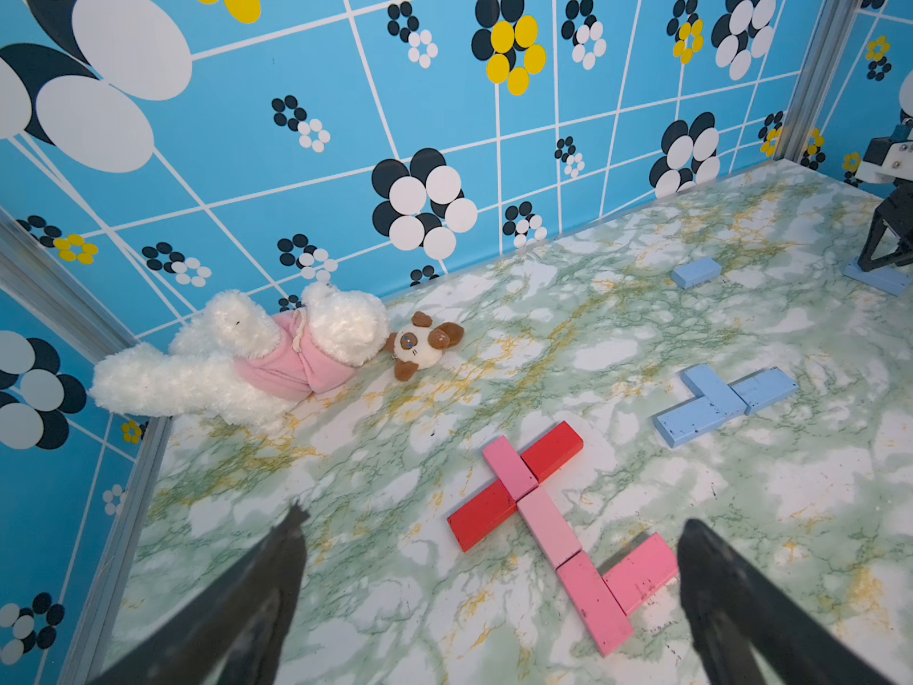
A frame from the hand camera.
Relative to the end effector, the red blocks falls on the right.
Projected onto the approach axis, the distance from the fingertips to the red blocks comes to 9.2 inches.
